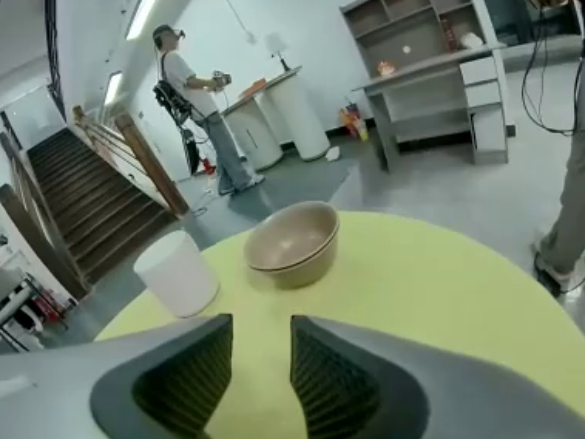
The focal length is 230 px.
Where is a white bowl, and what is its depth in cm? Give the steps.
Location: (176, 274)
Opposite edges: (154, 295), (203, 256)
Size in pixels = √((203 - 154)² + (295 - 256)²) = 63 px
True size ≈ 7.8 cm
Distance from the camera = focal length × true size / size in pixels = 230 × 7.8 / 63 = 28.5 cm
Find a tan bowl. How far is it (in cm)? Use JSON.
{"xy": [294, 240], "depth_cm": 30.7}
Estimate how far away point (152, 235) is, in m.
2.388
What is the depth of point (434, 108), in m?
1.424
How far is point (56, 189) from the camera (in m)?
2.932
